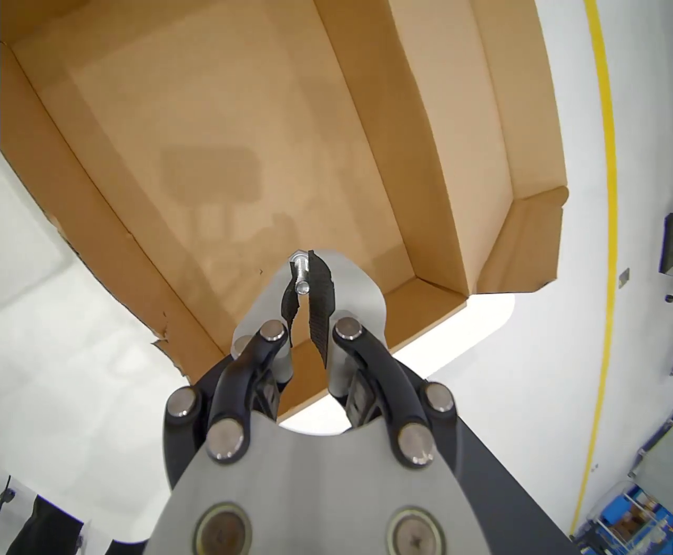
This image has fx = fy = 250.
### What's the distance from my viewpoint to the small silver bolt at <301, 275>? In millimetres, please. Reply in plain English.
The depth of the small silver bolt at <301, 275> is 127 mm.

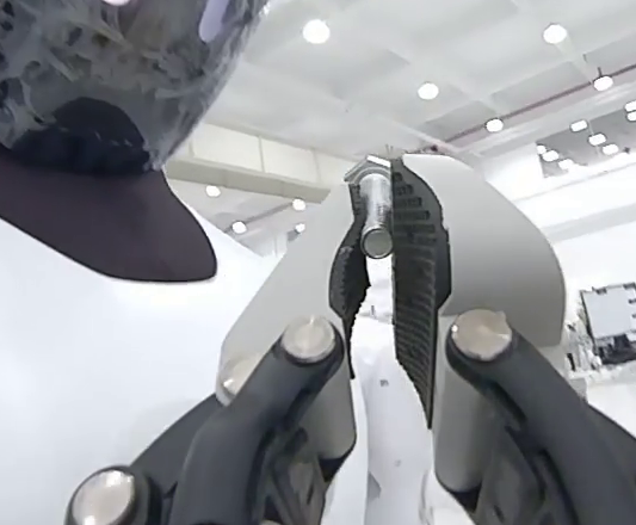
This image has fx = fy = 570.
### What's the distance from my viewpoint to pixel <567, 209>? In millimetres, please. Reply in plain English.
The depth of pixel <567, 209> is 5946 mm.

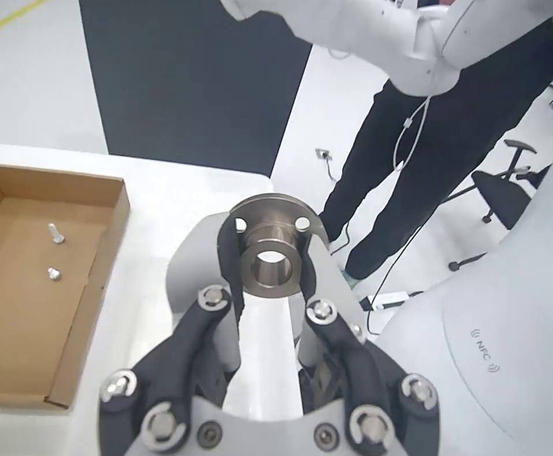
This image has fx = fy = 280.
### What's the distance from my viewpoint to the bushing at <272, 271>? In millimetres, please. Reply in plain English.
The depth of the bushing at <272, 271> is 141 mm.

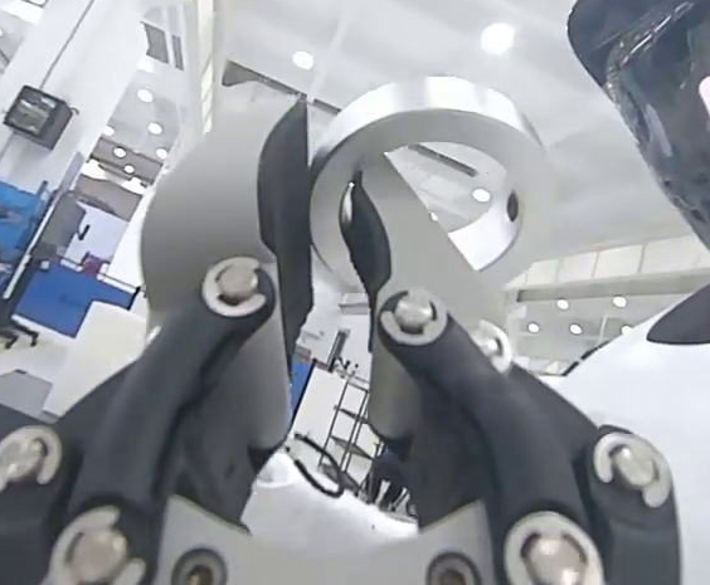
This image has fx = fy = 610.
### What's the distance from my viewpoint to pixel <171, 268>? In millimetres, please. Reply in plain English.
The depth of pixel <171, 268> is 96 mm.

